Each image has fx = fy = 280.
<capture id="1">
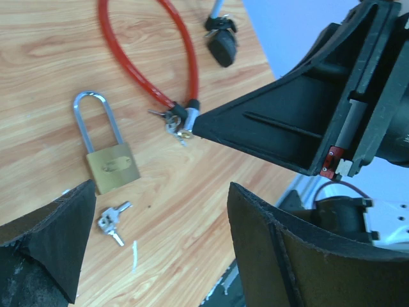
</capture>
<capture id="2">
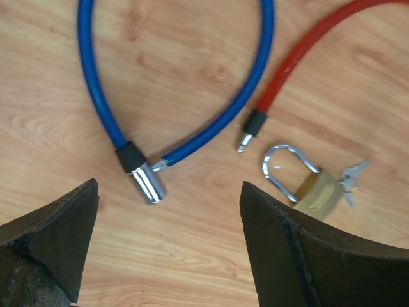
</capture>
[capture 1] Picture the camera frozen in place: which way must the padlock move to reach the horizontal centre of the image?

right

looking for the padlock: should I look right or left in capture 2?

right

